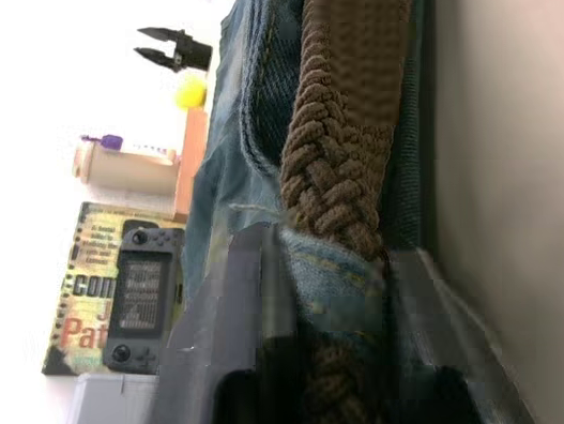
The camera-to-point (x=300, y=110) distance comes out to 3 inches.
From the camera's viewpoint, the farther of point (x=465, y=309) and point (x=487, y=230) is point (x=487, y=230).
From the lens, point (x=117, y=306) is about 23 inches away.
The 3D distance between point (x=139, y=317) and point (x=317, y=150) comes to 22 inches.
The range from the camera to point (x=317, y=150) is 3 inches.
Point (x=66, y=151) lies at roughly 28 inches from the camera.
